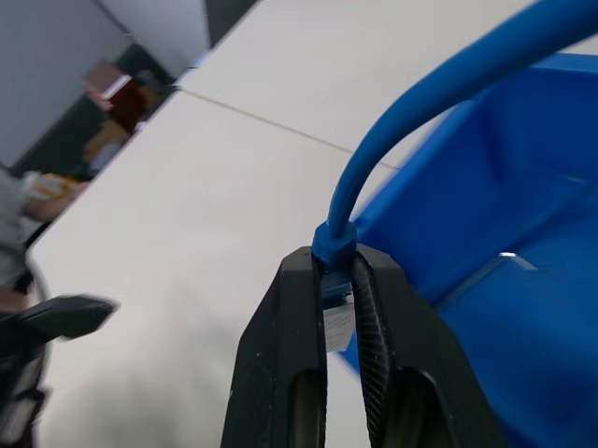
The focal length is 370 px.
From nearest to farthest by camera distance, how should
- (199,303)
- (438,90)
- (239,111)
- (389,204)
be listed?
1. (438,90)
2. (389,204)
3. (199,303)
4. (239,111)

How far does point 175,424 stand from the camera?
0.927 ft

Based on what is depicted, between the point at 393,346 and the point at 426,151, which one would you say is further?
the point at 426,151

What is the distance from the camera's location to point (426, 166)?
0.19 metres

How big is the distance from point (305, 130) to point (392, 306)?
1.139ft

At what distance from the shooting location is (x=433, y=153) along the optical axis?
19.3 cm

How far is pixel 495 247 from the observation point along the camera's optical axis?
22.2cm

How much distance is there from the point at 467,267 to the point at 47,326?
24.3cm

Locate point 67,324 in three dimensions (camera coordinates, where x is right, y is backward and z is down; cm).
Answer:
(-12.2, -19.7, 5.4)

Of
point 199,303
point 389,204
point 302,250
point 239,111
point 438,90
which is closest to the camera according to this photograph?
point 438,90

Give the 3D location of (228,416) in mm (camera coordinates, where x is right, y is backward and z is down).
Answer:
(-10, -56, 30)

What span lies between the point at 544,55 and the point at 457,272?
200 mm

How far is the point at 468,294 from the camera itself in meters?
0.22

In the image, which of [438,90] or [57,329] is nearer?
[438,90]

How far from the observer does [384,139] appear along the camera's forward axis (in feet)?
0.21

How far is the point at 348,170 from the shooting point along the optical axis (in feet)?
0.23

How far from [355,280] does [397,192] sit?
4.55 inches

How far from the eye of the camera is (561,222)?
21.2cm

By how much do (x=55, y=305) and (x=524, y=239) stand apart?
0.876 feet

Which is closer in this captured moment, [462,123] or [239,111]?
[462,123]

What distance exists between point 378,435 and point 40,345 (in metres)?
0.20

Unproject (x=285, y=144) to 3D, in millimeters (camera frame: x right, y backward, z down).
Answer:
(-9, -399, -86)

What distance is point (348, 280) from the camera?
0.317 ft
